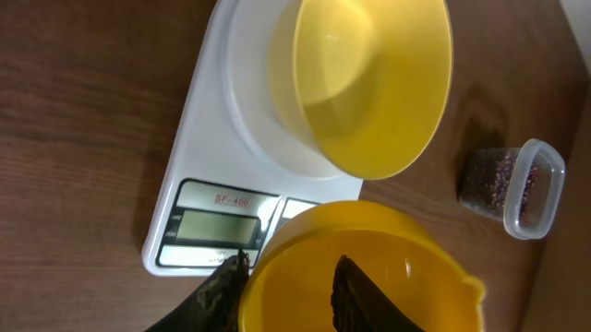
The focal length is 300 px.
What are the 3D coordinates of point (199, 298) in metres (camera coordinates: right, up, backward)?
(-0.021, -0.029, -0.066)

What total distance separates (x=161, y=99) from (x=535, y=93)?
602 mm

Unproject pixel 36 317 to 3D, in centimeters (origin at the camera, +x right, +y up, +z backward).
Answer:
(-13.5, -7.9, -15.5)

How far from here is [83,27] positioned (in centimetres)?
14.8

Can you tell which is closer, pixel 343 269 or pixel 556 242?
pixel 343 269

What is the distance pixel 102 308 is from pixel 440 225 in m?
0.369

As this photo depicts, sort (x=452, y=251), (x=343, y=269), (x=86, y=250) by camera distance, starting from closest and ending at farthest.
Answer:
1. (x=343, y=269)
2. (x=86, y=250)
3. (x=452, y=251)

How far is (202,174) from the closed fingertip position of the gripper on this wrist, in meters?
0.097

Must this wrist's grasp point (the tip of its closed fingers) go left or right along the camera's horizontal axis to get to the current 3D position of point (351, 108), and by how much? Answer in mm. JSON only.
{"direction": "right", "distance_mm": 39}

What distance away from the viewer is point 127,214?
0.172 meters

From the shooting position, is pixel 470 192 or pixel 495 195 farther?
pixel 470 192

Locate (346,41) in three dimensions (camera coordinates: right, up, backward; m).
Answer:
(0.032, 0.081, -0.191)

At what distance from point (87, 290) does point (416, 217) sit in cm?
31.7

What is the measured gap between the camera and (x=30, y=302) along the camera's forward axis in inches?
6.00

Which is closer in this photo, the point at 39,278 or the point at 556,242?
the point at 39,278

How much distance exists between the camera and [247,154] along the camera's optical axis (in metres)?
0.185

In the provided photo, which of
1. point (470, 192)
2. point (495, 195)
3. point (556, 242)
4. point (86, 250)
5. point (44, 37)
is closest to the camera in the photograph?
point (44, 37)

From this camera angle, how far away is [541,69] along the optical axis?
51.4 centimetres

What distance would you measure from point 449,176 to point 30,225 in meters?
0.403

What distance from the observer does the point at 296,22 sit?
0.119m

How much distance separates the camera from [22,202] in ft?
0.474

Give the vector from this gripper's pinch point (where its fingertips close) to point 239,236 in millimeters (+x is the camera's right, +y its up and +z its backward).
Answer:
(-36, -12, -102)

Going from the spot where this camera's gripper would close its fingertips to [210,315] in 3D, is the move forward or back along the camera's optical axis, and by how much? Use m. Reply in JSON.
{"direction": "back", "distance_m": 0.036}

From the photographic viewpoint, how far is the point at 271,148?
0.597 ft

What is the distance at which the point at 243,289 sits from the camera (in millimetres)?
81

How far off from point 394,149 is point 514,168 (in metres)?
0.239

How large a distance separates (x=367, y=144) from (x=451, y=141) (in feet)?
0.739
